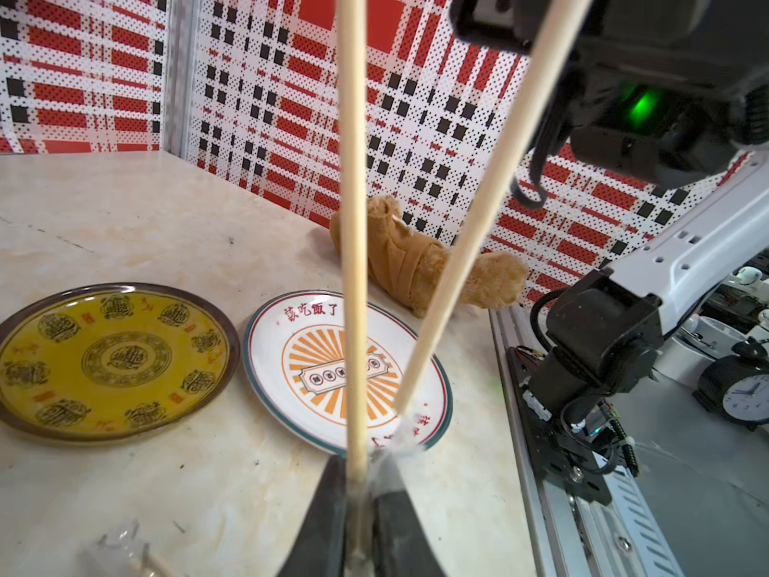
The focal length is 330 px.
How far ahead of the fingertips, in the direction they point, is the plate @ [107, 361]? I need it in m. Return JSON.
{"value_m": 0.124}
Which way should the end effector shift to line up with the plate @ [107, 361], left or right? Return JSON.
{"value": "left"}
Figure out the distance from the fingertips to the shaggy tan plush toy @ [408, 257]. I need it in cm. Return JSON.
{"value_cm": 34.9}
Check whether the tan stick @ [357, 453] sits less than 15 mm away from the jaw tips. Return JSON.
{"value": false}
